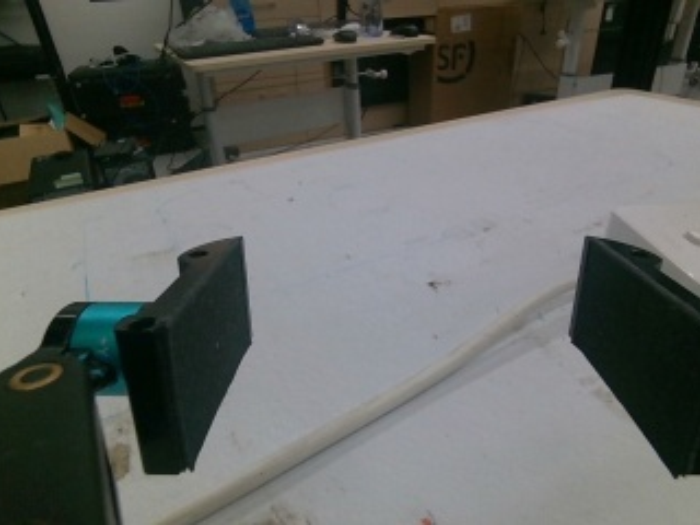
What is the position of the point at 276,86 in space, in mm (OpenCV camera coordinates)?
(-338, -817, 2213)

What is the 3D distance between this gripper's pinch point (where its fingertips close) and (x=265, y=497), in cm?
9.6

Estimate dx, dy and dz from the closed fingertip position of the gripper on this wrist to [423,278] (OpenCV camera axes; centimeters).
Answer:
(2.7, 0.2, 15.3)

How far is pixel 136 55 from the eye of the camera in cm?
245.5

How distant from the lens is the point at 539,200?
345 mm

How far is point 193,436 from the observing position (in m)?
0.076

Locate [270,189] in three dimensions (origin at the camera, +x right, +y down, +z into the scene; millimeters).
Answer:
(-65, -60, 392)

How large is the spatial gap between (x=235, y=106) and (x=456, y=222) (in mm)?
1663

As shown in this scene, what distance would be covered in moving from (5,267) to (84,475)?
32.0 cm

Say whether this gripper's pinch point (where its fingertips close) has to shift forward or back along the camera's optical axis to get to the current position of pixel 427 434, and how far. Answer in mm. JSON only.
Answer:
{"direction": "forward", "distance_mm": 64}

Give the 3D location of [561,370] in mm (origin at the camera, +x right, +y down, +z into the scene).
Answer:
(91, 46, 199)

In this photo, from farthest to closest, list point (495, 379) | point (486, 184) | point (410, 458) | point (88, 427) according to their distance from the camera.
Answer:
point (486, 184)
point (495, 379)
point (410, 458)
point (88, 427)

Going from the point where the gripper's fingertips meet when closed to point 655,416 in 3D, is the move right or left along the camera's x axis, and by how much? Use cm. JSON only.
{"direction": "right", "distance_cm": 3.8}

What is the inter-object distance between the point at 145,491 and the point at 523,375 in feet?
0.497

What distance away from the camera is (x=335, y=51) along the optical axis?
1.388m

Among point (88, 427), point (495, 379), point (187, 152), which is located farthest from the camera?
point (187, 152)

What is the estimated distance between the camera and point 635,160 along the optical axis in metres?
0.403

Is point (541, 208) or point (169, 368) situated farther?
point (541, 208)

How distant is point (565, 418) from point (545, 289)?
0.261 feet

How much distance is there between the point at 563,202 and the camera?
1.116ft

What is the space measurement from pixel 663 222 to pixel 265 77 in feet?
7.149

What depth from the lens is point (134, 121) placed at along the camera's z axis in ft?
7.878

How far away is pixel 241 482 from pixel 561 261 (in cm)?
20.8

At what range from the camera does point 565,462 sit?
163mm

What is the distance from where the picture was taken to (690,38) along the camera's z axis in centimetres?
218.3

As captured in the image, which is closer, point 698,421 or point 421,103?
point 698,421

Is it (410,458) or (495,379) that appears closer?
(410,458)
